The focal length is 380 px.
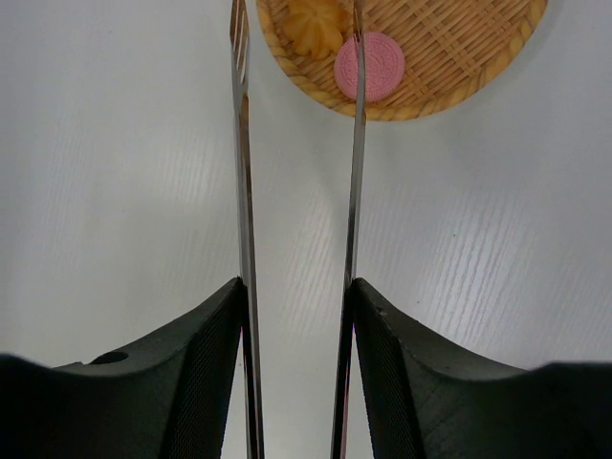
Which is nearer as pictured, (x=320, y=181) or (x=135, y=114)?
(x=320, y=181)

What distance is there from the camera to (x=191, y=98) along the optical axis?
28.0 centimetres

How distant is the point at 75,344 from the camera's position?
336 mm

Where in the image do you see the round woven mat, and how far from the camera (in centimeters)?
(459,49), 22.8 centimeters

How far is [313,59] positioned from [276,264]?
14.6 cm

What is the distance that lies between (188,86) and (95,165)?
10.5cm

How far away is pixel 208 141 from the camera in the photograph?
0.283m

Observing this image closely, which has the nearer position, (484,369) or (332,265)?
(484,369)

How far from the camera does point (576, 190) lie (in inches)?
9.38

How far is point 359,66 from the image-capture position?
0.233 metres

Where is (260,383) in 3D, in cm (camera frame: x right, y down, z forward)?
(-3.7, 12.3, 30.4)

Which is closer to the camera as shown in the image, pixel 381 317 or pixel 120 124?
pixel 381 317

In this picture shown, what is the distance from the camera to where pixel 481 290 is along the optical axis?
25.9cm

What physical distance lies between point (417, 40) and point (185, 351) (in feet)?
0.775

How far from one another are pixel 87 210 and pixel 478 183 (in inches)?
12.08

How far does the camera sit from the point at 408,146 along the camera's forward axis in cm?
25.5

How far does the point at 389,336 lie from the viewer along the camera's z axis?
0.289 feet

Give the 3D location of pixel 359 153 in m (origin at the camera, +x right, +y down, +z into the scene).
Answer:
(0.037, -0.055, 0.262)
